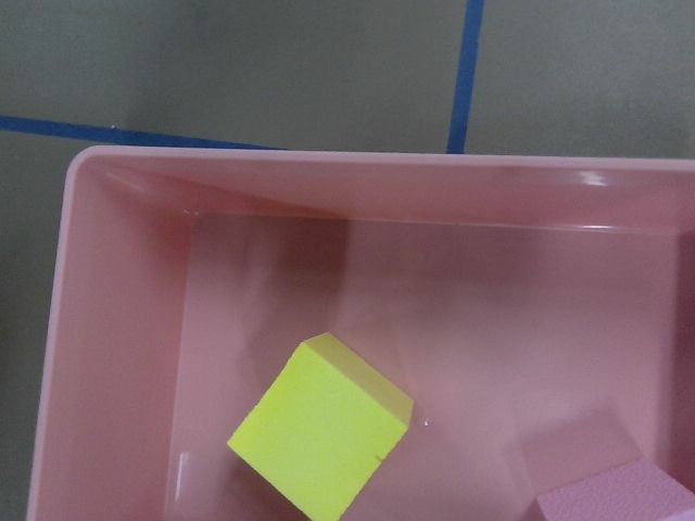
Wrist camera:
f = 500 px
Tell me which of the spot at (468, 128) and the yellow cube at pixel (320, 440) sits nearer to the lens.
The yellow cube at pixel (320, 440)
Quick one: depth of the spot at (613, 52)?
27.6 cm
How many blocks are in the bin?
There are two blocks in the bin.
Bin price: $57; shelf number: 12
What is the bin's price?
The bin's price is $57.
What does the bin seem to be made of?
It seems to be made of plastic.
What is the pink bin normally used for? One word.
Storage
